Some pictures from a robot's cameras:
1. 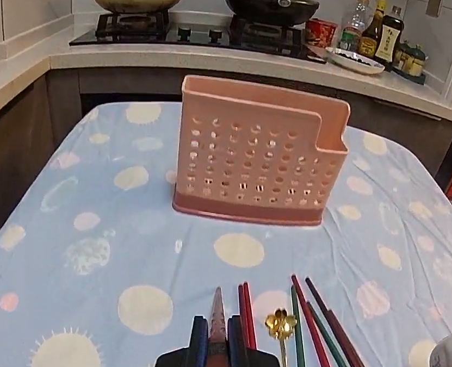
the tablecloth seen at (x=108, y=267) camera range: 30.3 cm.
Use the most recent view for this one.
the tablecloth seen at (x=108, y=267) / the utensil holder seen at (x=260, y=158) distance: 18.7 cm.
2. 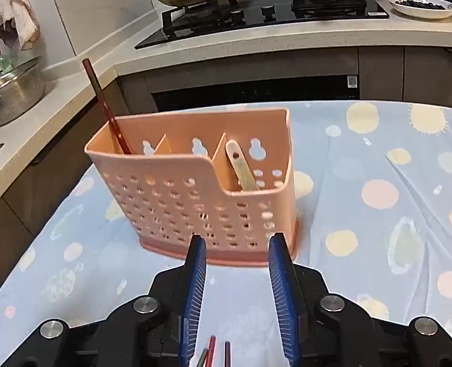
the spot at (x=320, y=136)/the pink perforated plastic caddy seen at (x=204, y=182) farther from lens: The spot at (x=320, y=136).
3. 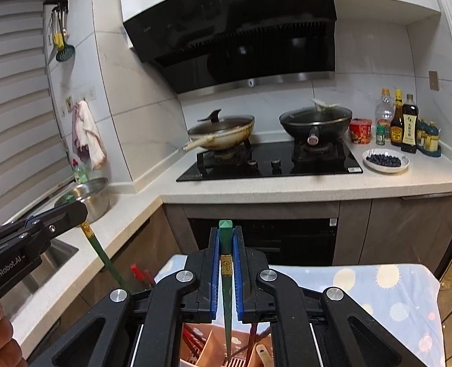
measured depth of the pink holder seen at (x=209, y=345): 23.0 cm.
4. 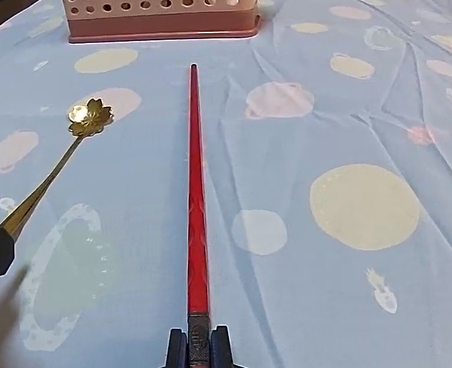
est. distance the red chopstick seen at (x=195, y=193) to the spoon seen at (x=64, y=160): 8.3 cm.
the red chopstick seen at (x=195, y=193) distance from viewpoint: 17.3 cm.
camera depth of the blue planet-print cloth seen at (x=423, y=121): 22.3 cm.
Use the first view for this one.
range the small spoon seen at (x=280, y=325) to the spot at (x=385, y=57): 118.3 cm.
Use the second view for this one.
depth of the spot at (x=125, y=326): 7.1 cm.
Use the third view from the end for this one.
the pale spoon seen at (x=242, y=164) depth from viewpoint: 28.9 cm.
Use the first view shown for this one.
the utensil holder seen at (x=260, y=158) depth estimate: 34.4 cm.
